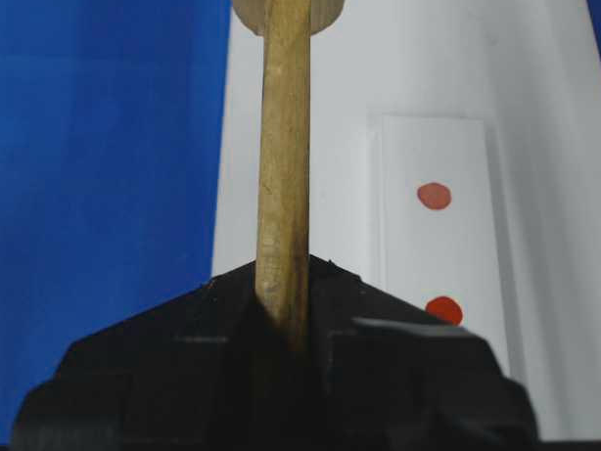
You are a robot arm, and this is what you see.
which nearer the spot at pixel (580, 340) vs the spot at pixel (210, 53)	The spot at pixel (580, 340).
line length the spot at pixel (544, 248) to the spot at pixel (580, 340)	50 mm.
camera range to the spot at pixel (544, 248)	336 mm.
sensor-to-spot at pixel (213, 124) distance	369 mm.
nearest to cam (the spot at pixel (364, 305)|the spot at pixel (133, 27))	The spot at pixel (364, 305).
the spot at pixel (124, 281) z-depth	327 mm.
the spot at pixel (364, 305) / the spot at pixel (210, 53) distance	314 mm.
